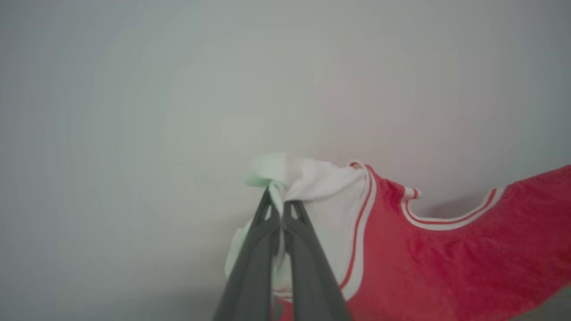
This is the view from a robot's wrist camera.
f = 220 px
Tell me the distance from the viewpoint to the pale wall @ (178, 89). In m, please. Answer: 0.171 m
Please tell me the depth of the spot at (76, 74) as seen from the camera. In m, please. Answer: 0.158 m
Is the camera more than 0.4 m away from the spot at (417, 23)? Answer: no
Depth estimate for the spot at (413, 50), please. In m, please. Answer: 0.169 m
